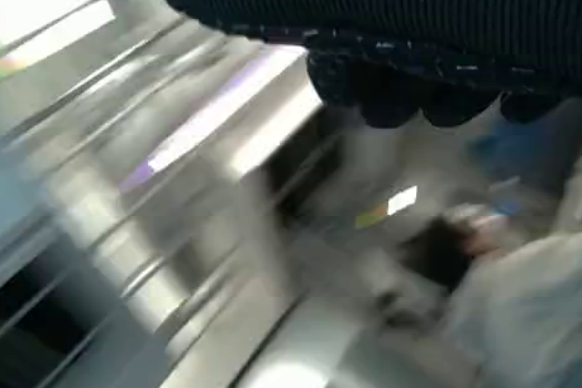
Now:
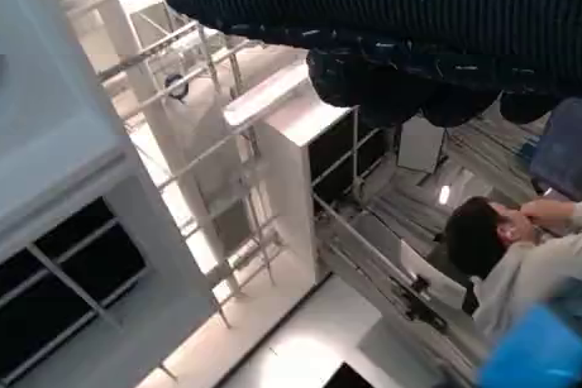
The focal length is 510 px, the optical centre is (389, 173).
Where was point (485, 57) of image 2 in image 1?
on the gripper
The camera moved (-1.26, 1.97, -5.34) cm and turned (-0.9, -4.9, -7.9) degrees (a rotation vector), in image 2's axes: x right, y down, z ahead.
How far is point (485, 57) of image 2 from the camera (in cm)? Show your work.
In image 1: it moves with the camera, so can't triangulate
Depth: about 6.4 cm
